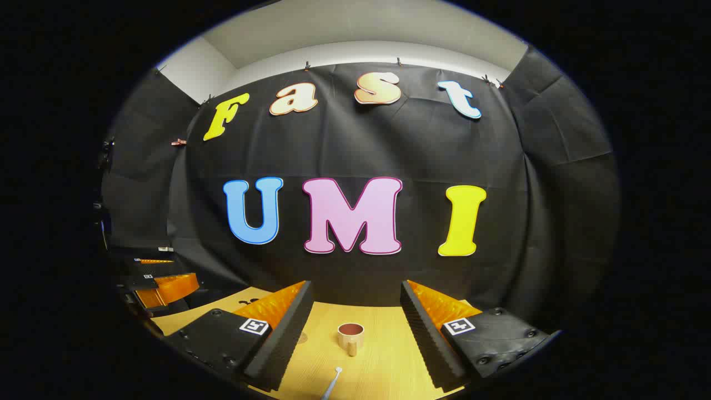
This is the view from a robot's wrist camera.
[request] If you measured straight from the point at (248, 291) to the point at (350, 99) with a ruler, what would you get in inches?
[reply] 44.9 inches
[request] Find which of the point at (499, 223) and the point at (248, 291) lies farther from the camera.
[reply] The point at (248, 291)
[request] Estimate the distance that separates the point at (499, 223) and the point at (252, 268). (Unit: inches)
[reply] 44.0 inches
